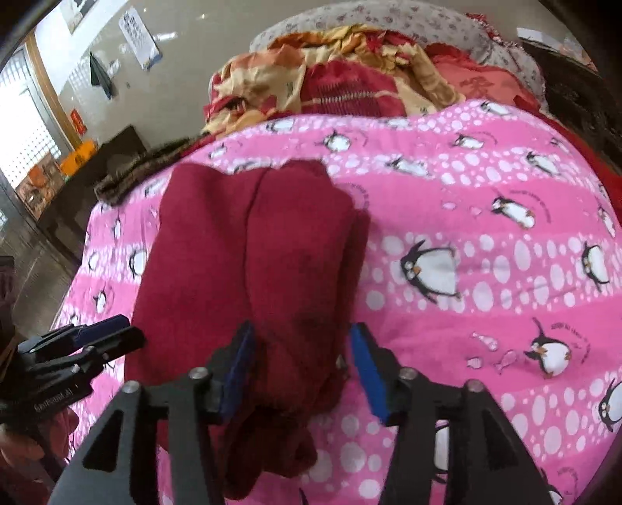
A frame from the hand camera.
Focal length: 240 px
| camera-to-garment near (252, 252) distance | 15.5 centimetres |
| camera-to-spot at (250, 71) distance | 47.1 centimetres |
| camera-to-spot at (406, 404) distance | 6.2 centimetres |
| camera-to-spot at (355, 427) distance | 13.0 centimetres |
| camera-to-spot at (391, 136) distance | 27.8 centimetres |
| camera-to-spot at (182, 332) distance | 14.5 centimetres |
